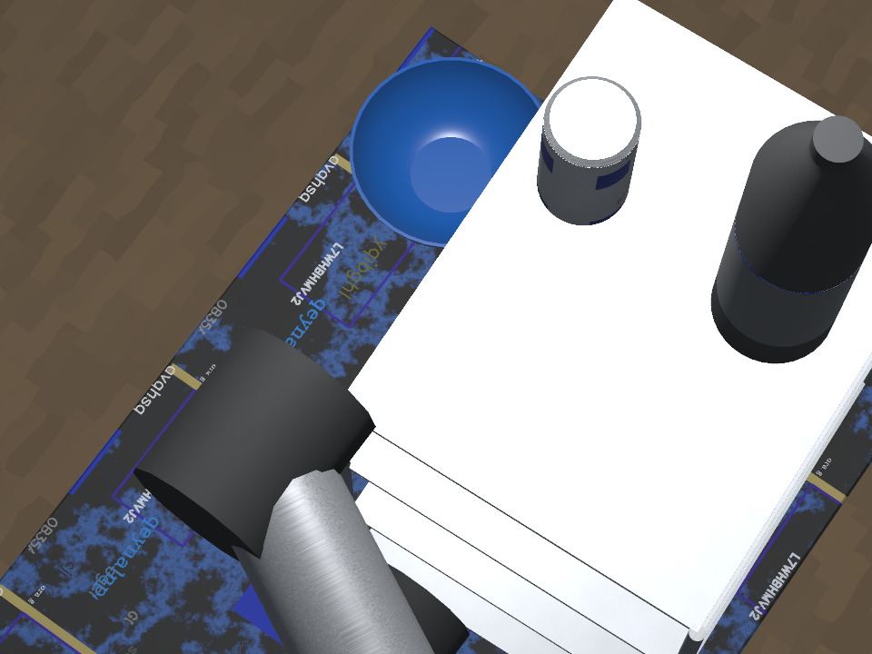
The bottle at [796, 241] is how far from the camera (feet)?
~5.4 feet
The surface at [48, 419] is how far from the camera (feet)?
~10.6 feet
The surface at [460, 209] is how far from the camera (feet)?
~7.8 feet
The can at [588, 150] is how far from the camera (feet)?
~5.8 feet
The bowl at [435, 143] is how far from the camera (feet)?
~7.9 feet
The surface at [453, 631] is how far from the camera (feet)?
~6.7 feet
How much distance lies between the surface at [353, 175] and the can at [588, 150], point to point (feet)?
~1.9 feet
